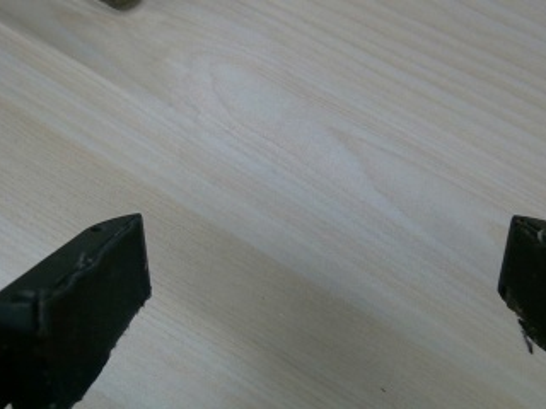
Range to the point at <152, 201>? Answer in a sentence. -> The image puts the point at <152, 201> at a depth of 17.2 cm.
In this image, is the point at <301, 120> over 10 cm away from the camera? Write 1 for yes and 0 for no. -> 1
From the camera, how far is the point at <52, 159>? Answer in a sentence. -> The estimated depth of the point at <52, 159> from the camera is 17.7 cm.
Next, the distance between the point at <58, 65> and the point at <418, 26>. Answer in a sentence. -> The distance from the point at <58, 65> to the point at <418, 26> is 19.0 cm.
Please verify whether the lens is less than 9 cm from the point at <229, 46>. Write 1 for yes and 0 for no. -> 0
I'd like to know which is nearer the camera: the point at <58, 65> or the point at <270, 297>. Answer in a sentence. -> Between the point at <58, 65> and the point at <270, 297>, the one that comes first in depth is the point at <270, 297>.
